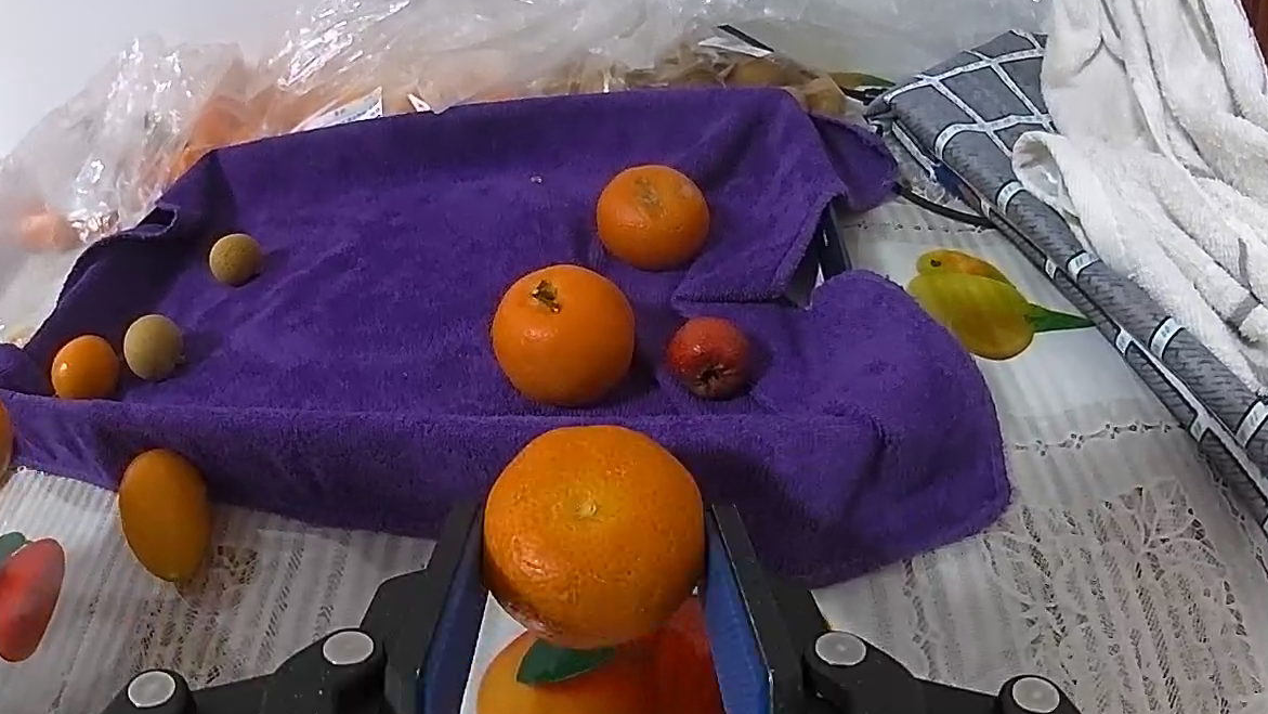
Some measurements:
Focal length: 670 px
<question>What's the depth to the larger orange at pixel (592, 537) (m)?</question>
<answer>0.103 m</answer>
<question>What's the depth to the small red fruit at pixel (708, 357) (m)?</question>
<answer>0.185 m</answer>
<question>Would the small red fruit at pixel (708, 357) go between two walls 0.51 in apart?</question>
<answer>no</answer>
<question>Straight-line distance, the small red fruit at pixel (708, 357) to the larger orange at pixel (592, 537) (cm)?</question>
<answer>9.2 cm</answer>
